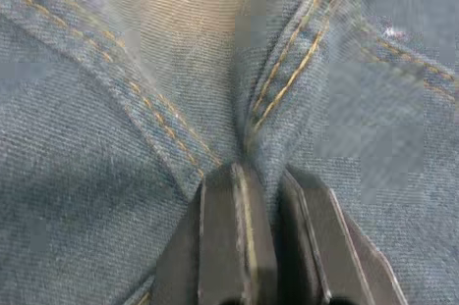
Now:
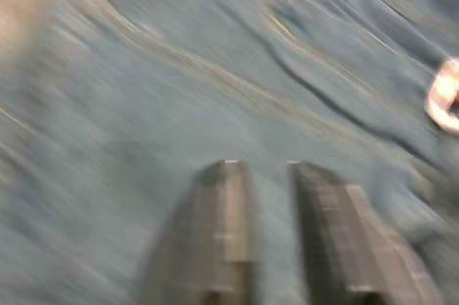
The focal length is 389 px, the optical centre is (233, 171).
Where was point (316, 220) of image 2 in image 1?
on the gripper
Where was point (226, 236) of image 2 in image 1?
moved
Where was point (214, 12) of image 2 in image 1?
out of view
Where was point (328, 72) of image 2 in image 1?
out of view
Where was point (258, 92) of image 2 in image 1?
out of view
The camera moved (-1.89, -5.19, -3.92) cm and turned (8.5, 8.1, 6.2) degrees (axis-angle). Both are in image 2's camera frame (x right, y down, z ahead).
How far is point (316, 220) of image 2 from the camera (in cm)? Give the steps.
Match in image 1: it moves with the camera, so can't triangulate
Depth by eye ≈ 7.0 cm
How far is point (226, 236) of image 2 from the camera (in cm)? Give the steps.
Match in image 1: it moved, so can't triangulate
Depth by eye ≈ 6.5 cm
